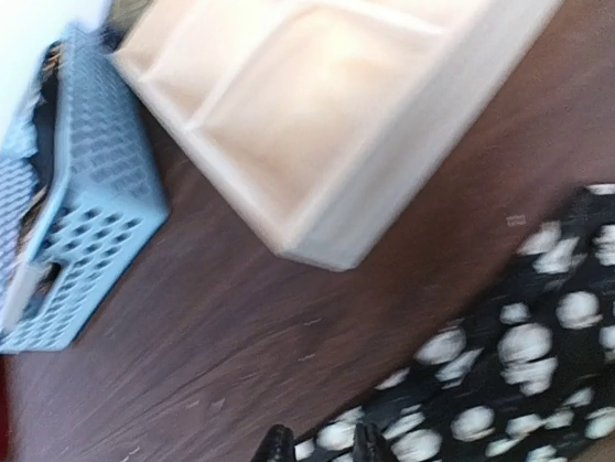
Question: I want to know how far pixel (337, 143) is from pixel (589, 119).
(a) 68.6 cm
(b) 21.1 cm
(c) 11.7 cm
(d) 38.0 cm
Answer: c

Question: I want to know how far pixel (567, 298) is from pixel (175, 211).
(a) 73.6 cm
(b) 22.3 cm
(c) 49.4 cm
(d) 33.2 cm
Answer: b

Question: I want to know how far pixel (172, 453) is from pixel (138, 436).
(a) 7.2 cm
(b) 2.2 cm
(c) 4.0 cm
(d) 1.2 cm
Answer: c

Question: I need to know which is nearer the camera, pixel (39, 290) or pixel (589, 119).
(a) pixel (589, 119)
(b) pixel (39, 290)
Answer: a

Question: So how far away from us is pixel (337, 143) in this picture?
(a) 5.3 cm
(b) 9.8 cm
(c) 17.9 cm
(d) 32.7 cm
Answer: c

